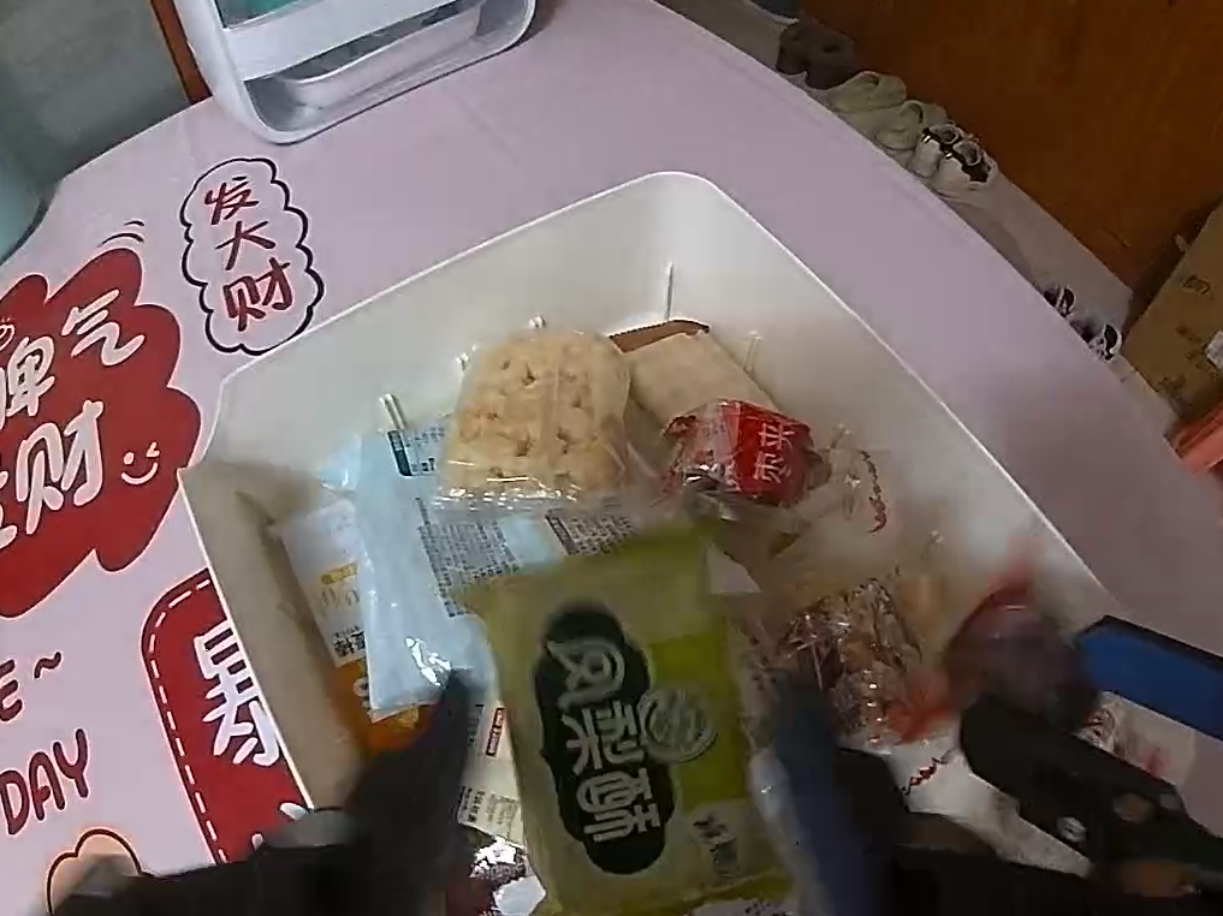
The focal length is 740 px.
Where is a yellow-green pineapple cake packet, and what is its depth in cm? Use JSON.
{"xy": [611, 647], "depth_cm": 11.4}
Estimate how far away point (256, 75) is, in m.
0.389
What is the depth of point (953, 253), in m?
0.403
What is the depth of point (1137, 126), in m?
1.157
